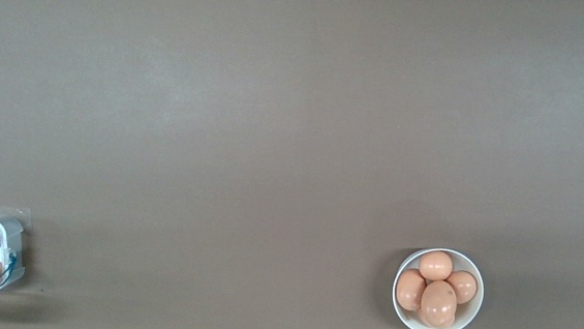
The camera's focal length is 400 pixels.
What would you say the width of the topmost egg at x=435, y=266 is?
a: 2.4 cm
b: 1.3 cm
c: 4.3 cm
c
I'd like to know the width of the orange-brown egg at x=409, y=287.
a: 3.3 cm
b: 5.4 cm
c: 14.7 cm
d: 8.9 cm
a
Report the depth value at the topmost egg at x=435, y=266.
a: 105.1 cm
b: 51.0 cm
b
Depth of the orange-brown egg at x=409, y=287 from the viewer?
a: 84.2 cm
b: 51.6 cm
b
How long do you think the orange-brown egg at x=409, y=287 is?
a: 5.2 cm
b: 2.8 cm
a
The bowl at x=467, y=310 is how far from the camera?
a: 104.2 cm
b: 52.8 cm
b
